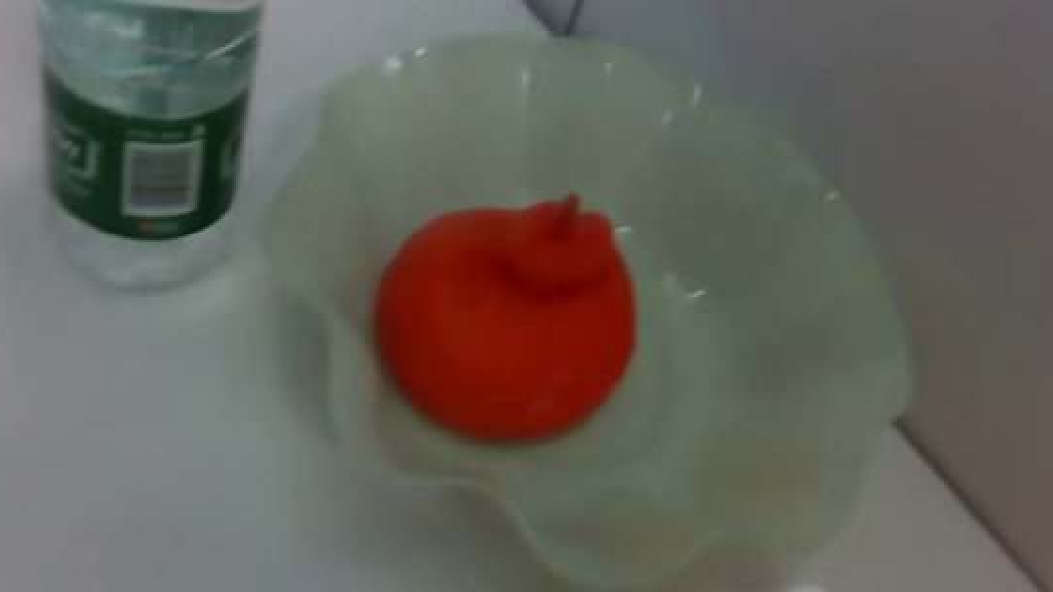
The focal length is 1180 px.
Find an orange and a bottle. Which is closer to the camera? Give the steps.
Orange: pixel (506, 325), depth ≈ 36.3 cm
Bottle: pixel (145, 92), depth ≈ 32.5 cm
Comparison: 32.5 < 36.3
Answer: bottle
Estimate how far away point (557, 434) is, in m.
0.402
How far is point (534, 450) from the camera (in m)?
0.397
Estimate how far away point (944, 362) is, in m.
0.426
